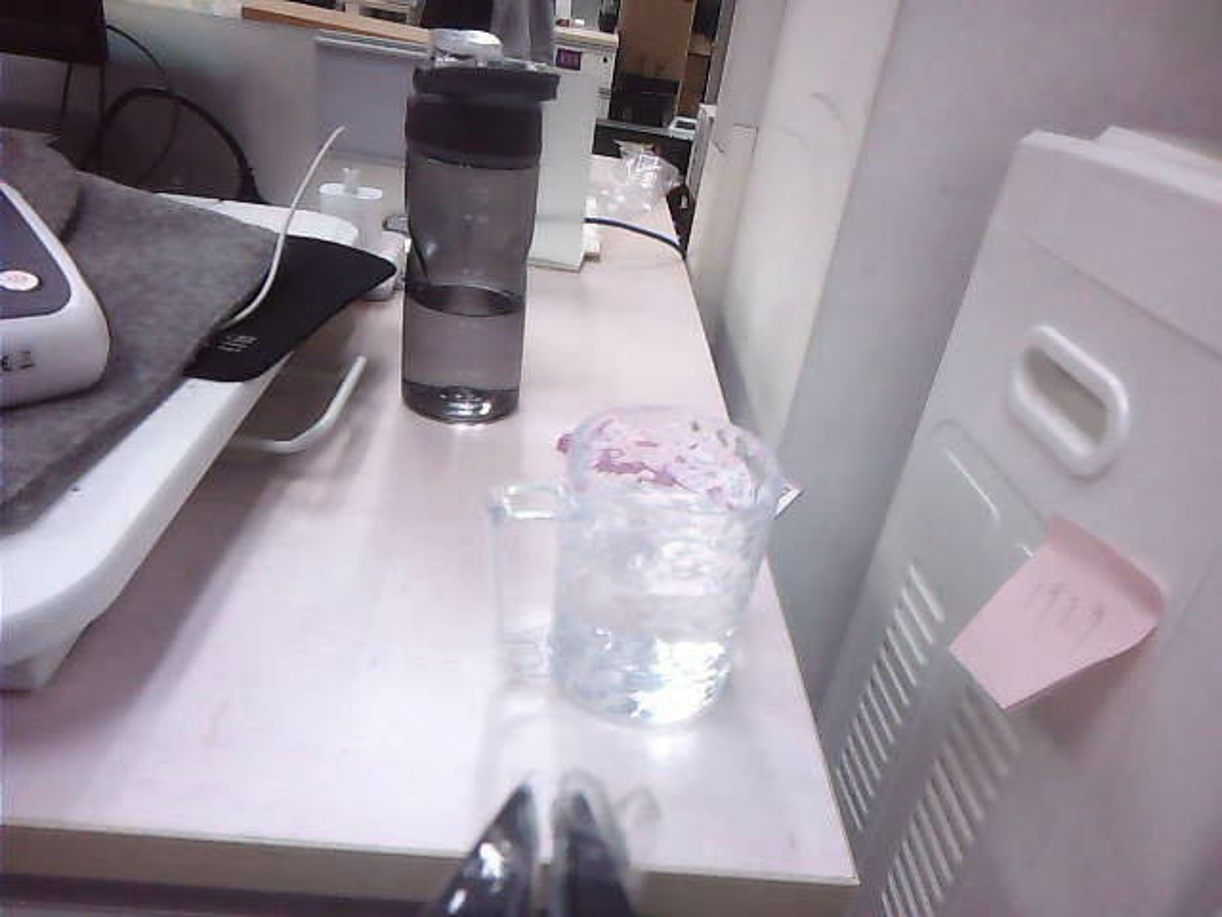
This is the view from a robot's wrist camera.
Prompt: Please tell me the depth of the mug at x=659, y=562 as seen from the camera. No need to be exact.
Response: 29 cm

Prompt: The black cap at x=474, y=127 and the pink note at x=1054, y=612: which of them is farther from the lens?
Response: the black cap

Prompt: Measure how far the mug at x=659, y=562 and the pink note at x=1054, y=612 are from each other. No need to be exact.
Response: 17 cm

